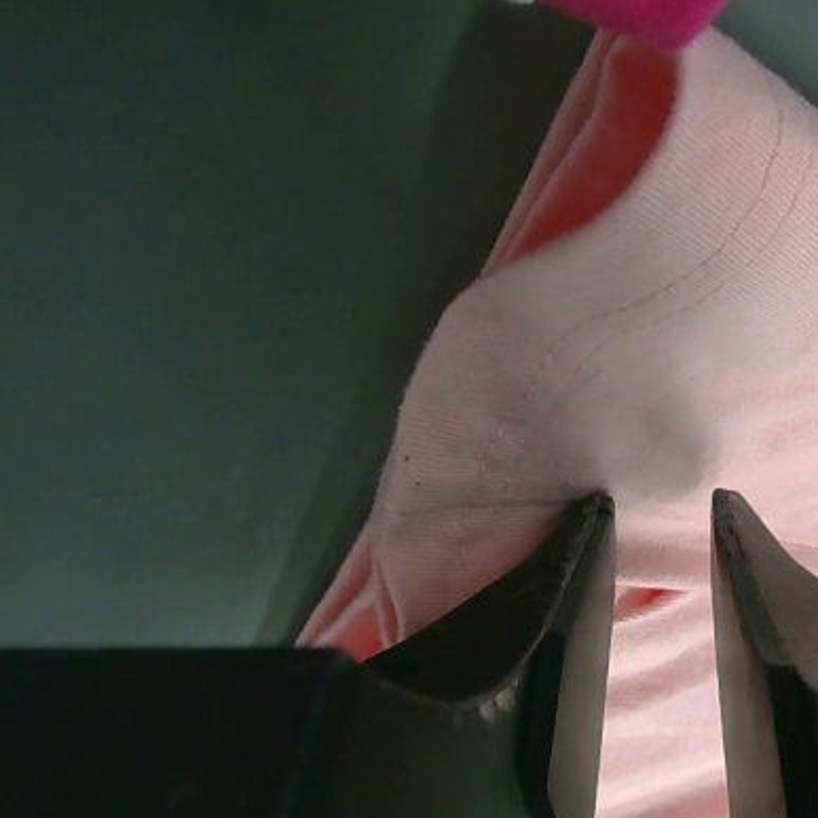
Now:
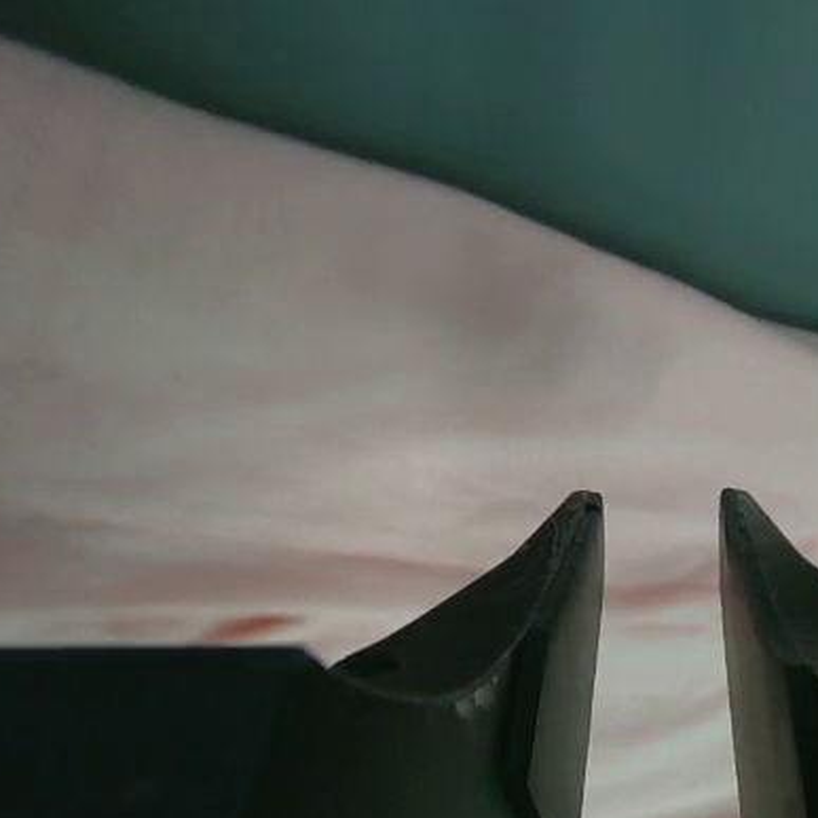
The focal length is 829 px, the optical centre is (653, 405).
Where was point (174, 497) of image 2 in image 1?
[639, 479]
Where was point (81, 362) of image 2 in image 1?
[629, 351]
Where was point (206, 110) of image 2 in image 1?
out of view
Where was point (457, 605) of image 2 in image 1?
on the gripper
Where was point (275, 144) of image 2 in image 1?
out of view
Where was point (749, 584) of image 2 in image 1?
on the gripper
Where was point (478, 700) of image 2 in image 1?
on the gripper
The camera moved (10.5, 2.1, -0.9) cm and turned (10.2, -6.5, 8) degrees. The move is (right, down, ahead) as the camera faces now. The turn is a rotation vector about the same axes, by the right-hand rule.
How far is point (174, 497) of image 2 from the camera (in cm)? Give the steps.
In image 1: (639, 479)
Lens distortion: small
Corrected for the turn = (639, 479) rotated by (-10.2, 6.5, -8) degrees = (756, 627)
Shift in x = 756 − 174 = 582 px
Pixels from centre = 756 − 653 = 103 px
Depth = (focal length × move right − pixels from centre × move ahead) ÷ shift = (829 × 10.5 − 103 × (-0.9)) ÷ 582 = (8704.5 − (-92.7)) ÷ 582 = 8797.2 ÷ 582 = 15.1 cm
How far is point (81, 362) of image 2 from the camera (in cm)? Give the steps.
In image 1: (629, 351)
Lens distortion: too large to triangulate
Estimated depth ≈ 13.4 cm
